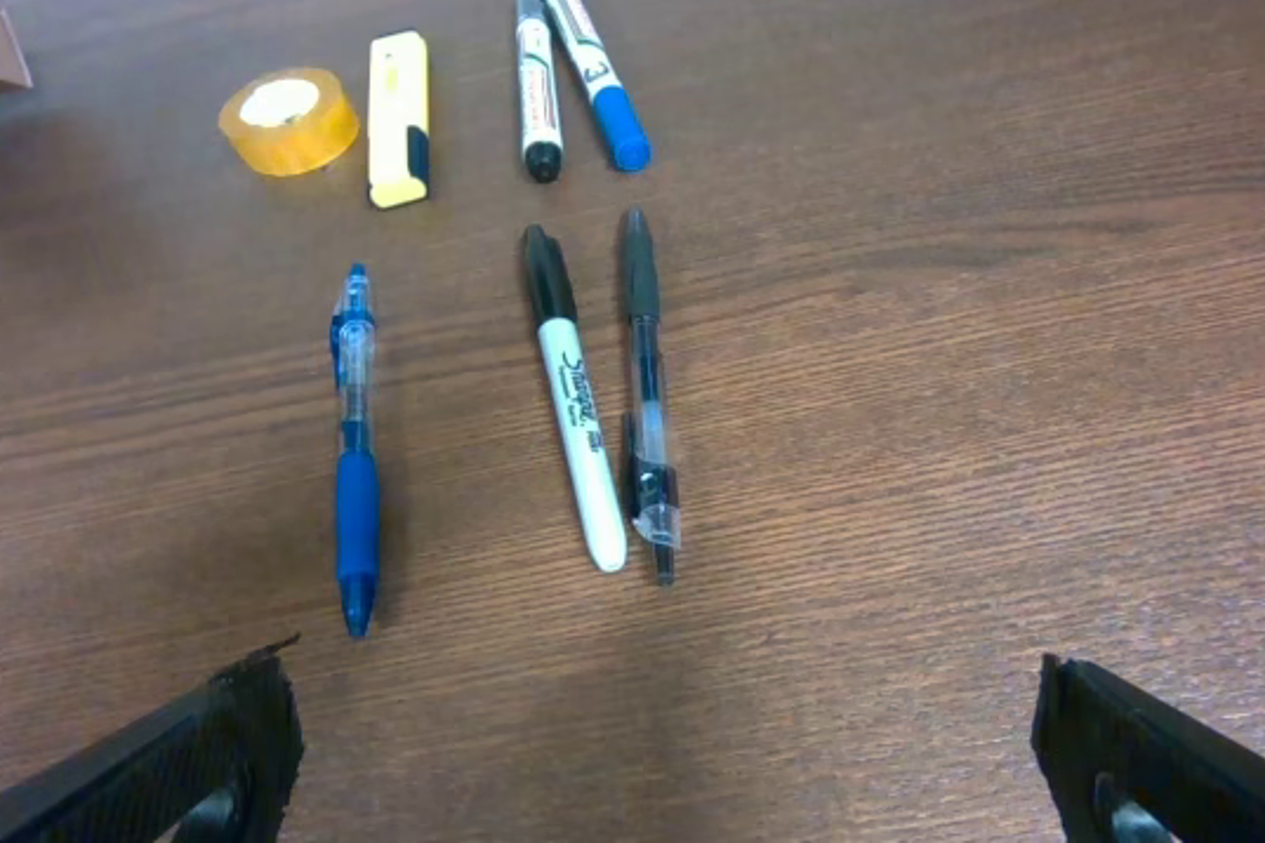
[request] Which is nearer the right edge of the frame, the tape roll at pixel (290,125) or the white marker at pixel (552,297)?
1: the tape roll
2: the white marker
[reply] 2
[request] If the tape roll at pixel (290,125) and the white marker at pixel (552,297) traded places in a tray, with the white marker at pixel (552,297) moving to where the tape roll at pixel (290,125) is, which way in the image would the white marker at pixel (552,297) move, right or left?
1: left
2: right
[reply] 1
